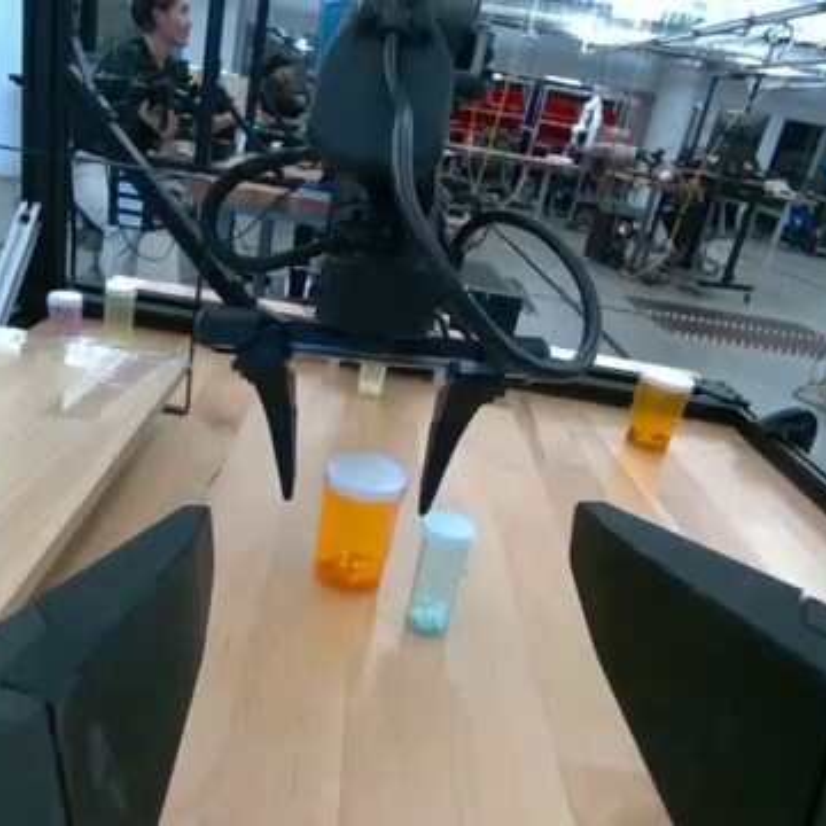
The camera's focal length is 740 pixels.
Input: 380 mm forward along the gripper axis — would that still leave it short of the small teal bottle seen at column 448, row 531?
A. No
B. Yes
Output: A
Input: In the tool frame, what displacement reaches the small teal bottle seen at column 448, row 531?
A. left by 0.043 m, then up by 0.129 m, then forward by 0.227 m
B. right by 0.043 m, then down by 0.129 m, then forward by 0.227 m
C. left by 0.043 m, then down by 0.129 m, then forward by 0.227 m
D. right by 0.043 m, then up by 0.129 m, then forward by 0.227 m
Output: B
